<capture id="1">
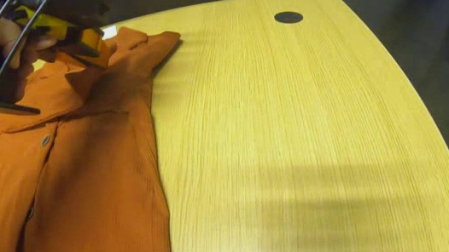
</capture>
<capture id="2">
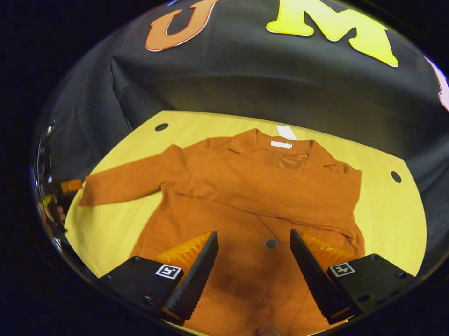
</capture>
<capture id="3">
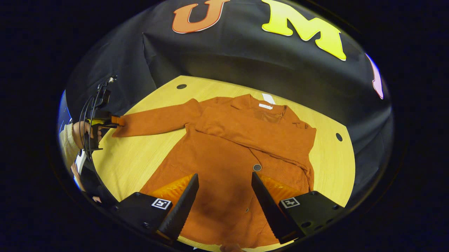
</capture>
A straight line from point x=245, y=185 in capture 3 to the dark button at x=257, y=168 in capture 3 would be 2.4 inches long.
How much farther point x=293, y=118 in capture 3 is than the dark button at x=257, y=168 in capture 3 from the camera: 4.7 inches.
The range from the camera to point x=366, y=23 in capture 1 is 24.1 inches.
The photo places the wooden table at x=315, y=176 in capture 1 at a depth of 9.1 inches.
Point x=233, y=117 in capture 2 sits 20.6 inches from the camera.
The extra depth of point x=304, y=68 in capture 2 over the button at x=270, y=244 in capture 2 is 2.0 inches.
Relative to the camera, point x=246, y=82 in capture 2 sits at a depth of 14.8 inches.
